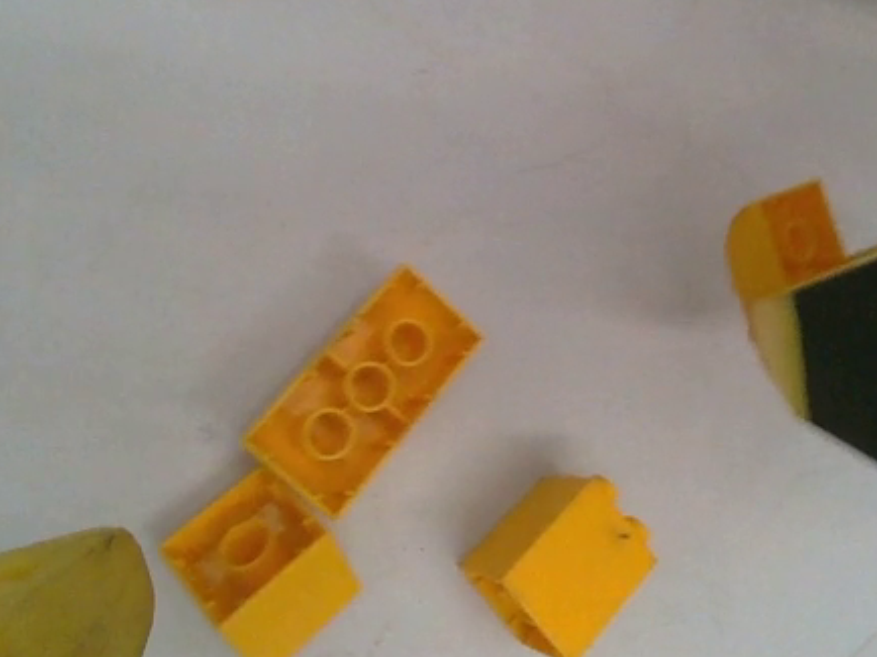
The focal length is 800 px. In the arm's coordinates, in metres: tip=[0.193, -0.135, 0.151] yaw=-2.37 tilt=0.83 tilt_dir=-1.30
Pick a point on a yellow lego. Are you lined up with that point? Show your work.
Yellow lego: pixel (562, 560)
Spot straight below the gripper: (326, 524)
Offset right in the picture ≈ 0.062 m
Offset up in the picture ≈ -0.012 m
Picture right, in the arm's axes = (cos(yaw), sin(yaw)) = (cos(-2.37), sin(-2.37)) = (-0.717, -0.697)
Picture up, in the arm's axes = (-sin(yaw), cos(yaw)) = (0.697, -0.717)
Move = offset right × picture right + offset up × picture up = 0.062 × (-0.717, -0.697) + (-0.012) × (0.697, -0.717) = (-0.053, -0.035) m
Target = tip + move = (0.193, -0.135) + (-0.053, -0.035) = (0.140, -0.170) m
Distance to move = √((-0.053)² + (-0.035)²) = 0.064 m
Lined up (within 0.02 m)? 0.064 ≥ 0.02, so no
